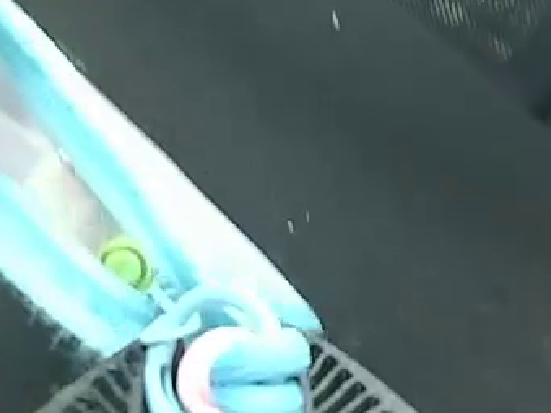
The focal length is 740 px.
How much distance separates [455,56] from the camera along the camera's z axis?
1.527ft

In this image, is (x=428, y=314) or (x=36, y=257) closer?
(x=36, y=257)

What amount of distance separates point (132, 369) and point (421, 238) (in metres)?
0.274

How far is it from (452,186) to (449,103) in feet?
0.208

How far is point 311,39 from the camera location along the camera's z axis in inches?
17.08

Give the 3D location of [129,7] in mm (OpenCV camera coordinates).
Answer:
(-80, -109, 405)

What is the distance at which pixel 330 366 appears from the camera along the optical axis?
12.3cm

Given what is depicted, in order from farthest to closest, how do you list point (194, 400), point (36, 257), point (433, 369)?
point (433, 369) > point (36, 257) > point (194, 400)

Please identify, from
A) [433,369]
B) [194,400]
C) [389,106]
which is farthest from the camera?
[389,106]

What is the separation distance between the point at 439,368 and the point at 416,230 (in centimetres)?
7.4

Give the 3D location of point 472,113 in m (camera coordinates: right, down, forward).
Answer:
(0.117, -0.056, 0.440)

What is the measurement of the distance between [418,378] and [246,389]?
222 mm

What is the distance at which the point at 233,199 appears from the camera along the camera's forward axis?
352 mm

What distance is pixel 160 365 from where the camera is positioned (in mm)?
119

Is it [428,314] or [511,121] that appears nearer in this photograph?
[428,314]

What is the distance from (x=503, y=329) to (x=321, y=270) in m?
0.094

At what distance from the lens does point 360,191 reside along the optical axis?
0.378 meters

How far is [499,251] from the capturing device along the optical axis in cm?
38.3

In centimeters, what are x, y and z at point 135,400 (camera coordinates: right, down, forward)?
(-2.1, 2.9, 10.9)

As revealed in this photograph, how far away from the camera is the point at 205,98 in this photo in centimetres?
38.3

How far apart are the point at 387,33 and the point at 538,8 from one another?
0.102 meters

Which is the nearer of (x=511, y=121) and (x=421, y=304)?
(x=421, y=304)

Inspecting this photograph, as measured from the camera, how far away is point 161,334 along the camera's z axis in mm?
125
